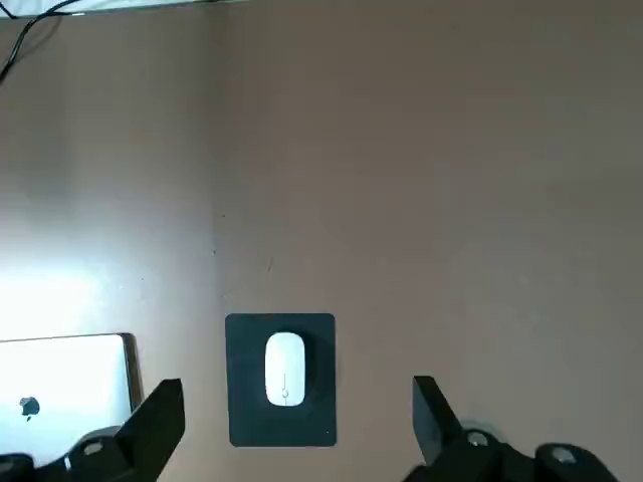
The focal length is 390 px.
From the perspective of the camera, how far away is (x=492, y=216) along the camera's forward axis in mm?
562

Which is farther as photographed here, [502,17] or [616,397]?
[616,397]

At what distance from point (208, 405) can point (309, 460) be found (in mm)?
178

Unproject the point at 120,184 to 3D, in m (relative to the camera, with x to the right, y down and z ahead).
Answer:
(-0.299, -0.086, 0.571)

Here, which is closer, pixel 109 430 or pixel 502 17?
pixel 502 17

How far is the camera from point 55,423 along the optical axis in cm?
59.5

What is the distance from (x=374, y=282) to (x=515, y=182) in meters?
0.250

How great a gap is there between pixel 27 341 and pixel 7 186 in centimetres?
23.7

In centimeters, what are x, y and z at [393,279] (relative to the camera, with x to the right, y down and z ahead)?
(10.4, 5.4, 57.2)

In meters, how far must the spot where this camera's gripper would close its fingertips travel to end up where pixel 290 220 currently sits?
0.425

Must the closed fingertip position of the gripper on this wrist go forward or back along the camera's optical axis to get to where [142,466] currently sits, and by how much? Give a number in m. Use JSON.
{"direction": "back", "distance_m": 0.049}

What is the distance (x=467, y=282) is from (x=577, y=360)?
20.4 centimetres

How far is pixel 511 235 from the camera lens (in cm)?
56.3

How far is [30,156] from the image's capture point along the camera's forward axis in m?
0.571

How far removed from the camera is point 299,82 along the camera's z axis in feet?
1.818

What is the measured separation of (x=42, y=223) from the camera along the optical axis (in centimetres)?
57.8

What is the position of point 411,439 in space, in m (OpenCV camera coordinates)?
(0.135, 0.300, 0.590)

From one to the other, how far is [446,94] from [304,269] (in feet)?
1.058

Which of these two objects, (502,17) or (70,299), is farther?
(70,299)

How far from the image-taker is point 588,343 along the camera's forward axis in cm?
57.2

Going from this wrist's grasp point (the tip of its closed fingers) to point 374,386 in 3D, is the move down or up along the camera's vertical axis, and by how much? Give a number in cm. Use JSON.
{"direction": "down", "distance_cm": 16.2}

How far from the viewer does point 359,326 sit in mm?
579

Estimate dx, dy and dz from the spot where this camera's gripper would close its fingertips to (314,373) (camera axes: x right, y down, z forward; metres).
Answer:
(-0.003, 0.142, 0.430)

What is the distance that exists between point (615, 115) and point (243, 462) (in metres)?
0.750

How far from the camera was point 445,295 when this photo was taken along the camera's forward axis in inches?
22.52
